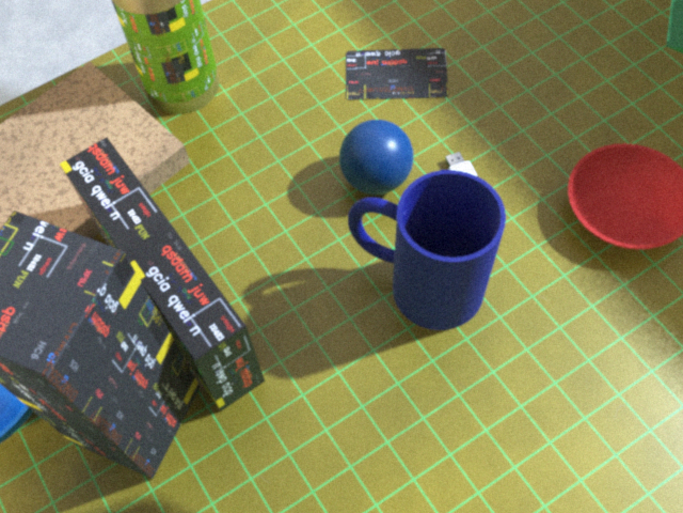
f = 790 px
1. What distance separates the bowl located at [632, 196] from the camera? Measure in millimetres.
roughly 613 millimeters
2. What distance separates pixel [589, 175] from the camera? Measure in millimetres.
roughly 616 millimeters
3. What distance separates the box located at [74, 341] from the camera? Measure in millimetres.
roughly 362 millimeters
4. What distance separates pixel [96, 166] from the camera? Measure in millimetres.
roughly 527 millimeters
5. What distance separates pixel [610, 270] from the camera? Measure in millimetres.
roughly 587 millimeters
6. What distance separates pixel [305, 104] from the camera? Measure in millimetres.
roughly 671 millimeters
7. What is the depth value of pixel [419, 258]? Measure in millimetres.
roughly 488 millimeters
